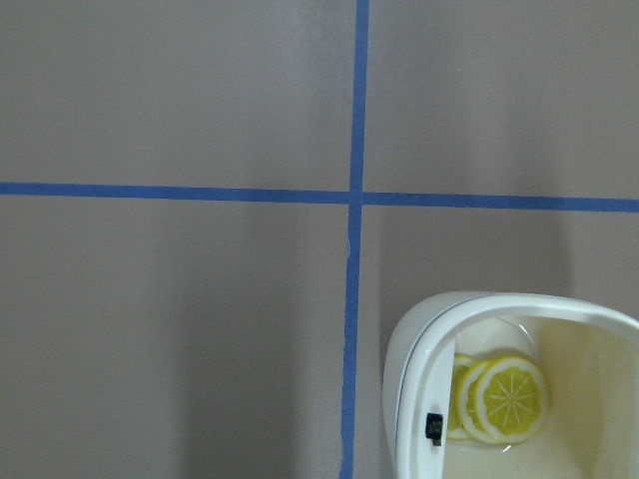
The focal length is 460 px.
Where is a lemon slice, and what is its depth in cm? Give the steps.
Position in the image: (511, 394)
Edge pixels: (511, 357), (511, 442)
Size in the image = 442 - 357 = 85 px
Real size ~ 6.0 cm
Distance = focal length * real size / size in the image = 460 * 6.0 / 85 = 32.5 cm
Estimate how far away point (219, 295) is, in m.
0.361
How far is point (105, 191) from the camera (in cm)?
37.0
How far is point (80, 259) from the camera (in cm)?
36.7
